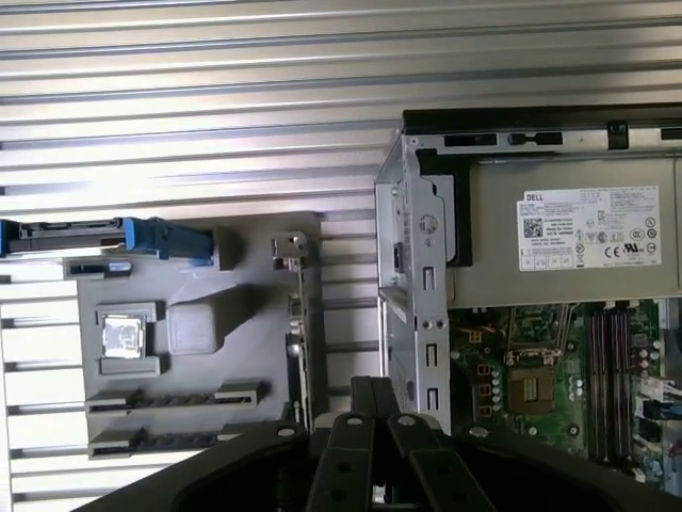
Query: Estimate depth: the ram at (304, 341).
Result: approx. 12.0 inches
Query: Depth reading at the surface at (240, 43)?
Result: approx. 14.7 inches
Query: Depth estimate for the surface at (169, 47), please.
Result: approx. 14.8 inches
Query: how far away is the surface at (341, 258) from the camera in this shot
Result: approx. 14.9 inches
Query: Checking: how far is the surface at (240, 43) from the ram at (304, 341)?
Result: approx. 10.6 inches
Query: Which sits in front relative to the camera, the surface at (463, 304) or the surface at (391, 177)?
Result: the surface at (463, 304)
